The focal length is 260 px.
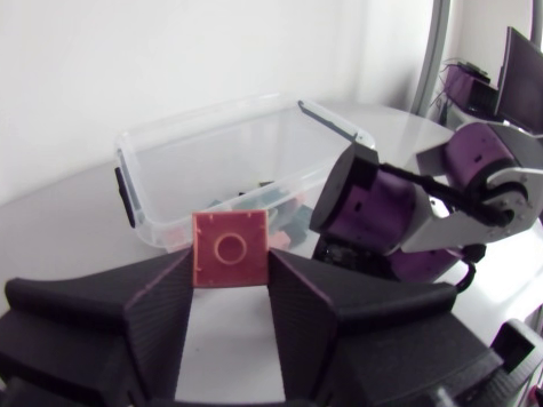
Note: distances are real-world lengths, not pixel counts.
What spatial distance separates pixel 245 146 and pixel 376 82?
2.914ft

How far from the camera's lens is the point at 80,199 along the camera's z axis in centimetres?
41.9

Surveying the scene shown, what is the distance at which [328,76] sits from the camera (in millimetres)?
788

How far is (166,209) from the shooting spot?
36.9 cm

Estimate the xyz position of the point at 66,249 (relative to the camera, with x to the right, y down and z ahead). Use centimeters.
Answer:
(-34.0, 8.7, 33.4)

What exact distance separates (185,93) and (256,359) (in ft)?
1.81

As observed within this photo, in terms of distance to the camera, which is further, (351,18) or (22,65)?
(351,18)

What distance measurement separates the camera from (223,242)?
0.339 ft

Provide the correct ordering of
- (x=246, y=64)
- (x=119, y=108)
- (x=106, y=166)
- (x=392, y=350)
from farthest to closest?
(x=246, y=64) → (x=106, y=166) → (x=119, y=108) → (x=392, y=350)

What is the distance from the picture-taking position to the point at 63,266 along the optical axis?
310 mm

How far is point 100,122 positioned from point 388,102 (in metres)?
1.23

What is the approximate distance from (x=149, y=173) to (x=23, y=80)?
35.9 centimetres

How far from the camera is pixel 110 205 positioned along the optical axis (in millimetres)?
418

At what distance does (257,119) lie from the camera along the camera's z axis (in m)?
0.38

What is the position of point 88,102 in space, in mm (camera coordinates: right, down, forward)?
(-372, -208, 407)

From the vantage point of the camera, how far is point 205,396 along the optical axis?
229 millimetres

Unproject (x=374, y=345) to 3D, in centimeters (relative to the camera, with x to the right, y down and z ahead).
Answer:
(2.0, 2.7, 4.1)

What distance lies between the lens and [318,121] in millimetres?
371

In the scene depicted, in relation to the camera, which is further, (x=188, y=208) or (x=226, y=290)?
(x=188, y=208)

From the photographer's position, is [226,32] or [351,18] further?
[351,18]

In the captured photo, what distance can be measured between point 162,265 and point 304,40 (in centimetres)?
76.0

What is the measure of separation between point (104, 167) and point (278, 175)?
39.1 centimetres

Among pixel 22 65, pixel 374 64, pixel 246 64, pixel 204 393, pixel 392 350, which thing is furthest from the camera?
pixel 374 64
